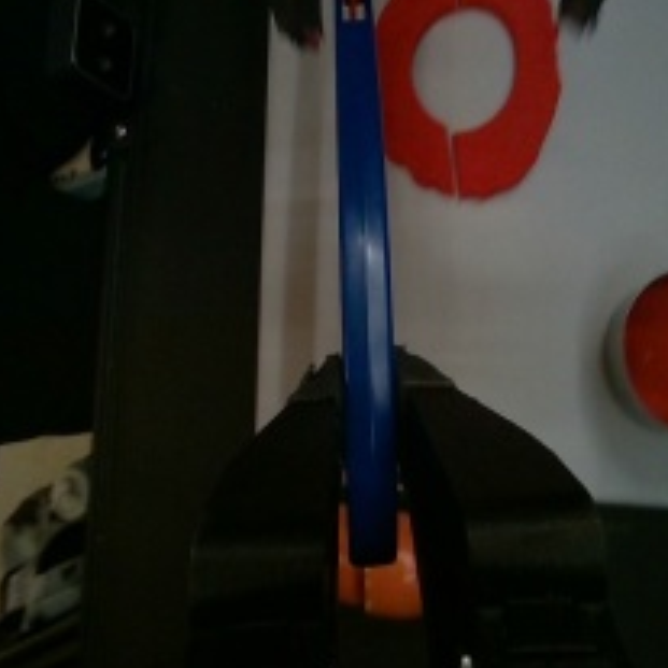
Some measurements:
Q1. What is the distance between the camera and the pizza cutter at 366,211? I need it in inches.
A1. ~4.8 inches

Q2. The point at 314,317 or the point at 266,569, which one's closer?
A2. The point at 266,569

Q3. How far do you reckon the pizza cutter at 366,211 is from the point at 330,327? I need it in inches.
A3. ~6.9 inches

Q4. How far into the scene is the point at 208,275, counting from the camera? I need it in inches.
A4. ~12.7 inches

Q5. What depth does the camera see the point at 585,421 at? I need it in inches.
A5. ~10.0 inches

